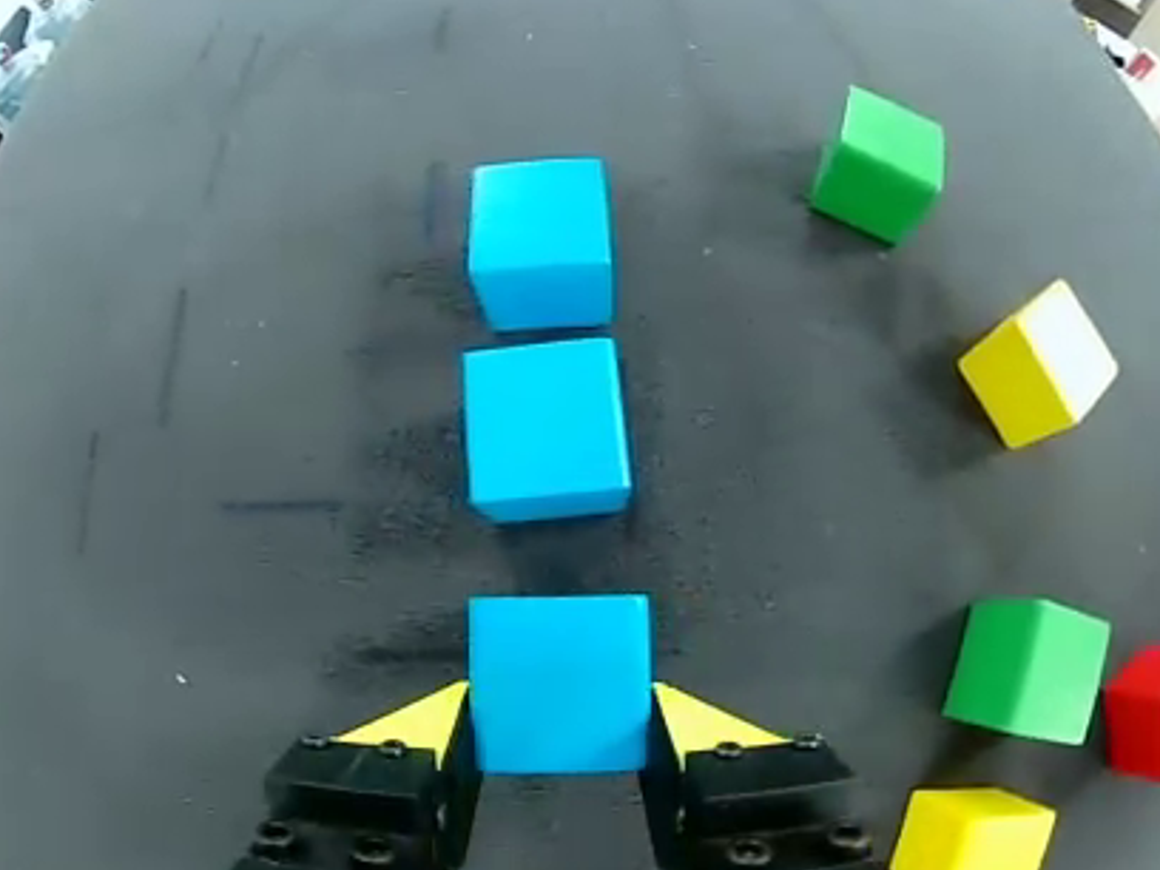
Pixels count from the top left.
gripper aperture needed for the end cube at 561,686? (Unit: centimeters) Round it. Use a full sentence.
The end cube at 561,686 is roughly 3 cm across.
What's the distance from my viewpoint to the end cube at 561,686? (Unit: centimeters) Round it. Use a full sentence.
From the viewpoint of this photo, the end cube at 561,686 is 10 cm away.
